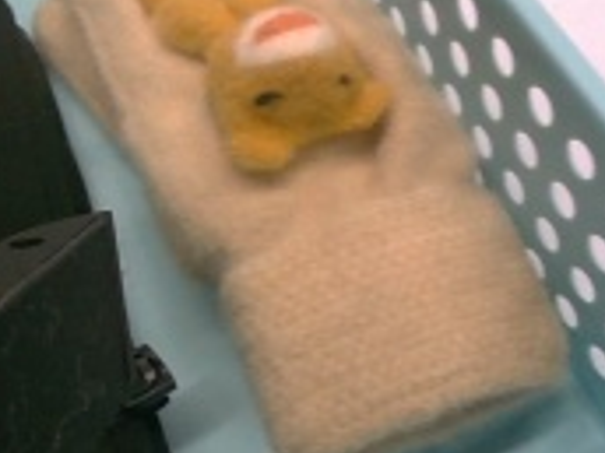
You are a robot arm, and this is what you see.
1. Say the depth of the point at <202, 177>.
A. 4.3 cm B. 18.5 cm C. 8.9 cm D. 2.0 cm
B
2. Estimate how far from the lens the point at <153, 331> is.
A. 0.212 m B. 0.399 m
A
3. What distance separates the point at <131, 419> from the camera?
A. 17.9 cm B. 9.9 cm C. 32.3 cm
A
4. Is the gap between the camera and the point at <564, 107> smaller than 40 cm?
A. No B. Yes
B
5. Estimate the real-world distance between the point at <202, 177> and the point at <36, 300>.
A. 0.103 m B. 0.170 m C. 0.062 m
A
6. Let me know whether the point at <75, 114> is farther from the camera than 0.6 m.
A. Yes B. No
B
